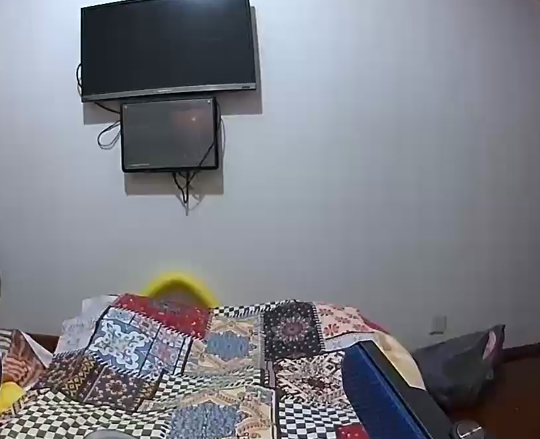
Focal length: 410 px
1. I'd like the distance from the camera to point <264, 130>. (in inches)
Approx. 64.9 inches
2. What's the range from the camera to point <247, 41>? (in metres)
Approx. 1.536 metres
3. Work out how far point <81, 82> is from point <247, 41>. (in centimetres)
Approx. 71.9 centimetres
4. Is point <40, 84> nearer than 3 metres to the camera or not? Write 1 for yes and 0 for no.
1
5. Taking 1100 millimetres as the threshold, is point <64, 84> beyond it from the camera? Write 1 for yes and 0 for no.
1
